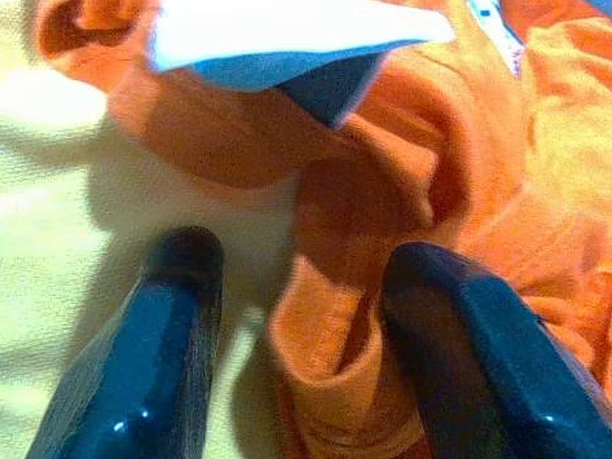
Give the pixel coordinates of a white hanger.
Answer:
(286,23)

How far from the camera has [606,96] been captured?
234 millimetres

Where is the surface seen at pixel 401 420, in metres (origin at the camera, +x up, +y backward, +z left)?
(-0.034, -0.093, -0.017)

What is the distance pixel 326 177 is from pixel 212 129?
2.4 cm

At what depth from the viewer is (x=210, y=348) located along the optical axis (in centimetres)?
8.0

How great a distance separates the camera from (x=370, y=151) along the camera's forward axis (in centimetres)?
9.7

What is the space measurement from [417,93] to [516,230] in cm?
4.0

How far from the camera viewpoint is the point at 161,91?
92mm

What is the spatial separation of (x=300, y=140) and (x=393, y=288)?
3.1cm

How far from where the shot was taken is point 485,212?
0.114 m

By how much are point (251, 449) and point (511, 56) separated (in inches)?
8.42

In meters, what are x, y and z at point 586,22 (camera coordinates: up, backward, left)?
(0.094, -0.245, -0.127)

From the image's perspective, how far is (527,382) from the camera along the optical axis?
2.47 inches

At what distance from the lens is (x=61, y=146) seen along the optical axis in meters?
0.096

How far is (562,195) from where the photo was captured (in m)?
0.203
